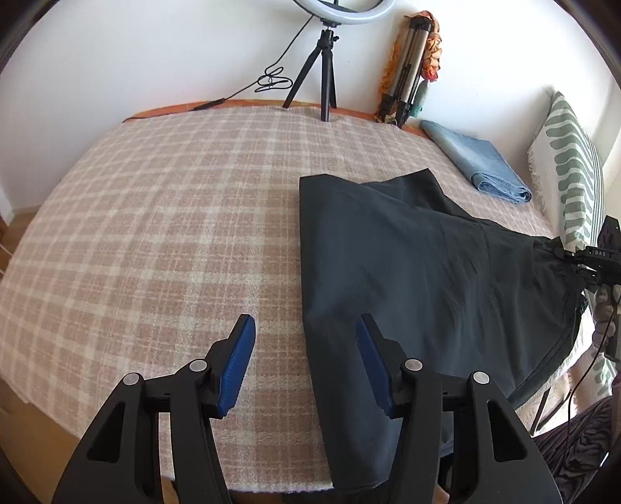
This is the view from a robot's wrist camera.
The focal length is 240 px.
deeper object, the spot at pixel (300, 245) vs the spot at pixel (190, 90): the spot at pixel (190, 90)
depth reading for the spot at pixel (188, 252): 19 centimeters
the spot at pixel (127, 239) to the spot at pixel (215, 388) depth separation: 12 centimeters
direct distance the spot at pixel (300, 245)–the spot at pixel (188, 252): 10 centimeters
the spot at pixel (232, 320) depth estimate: 16 centimeters
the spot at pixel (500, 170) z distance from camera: 42 centimeters
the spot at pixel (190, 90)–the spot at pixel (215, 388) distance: 63 centimeters
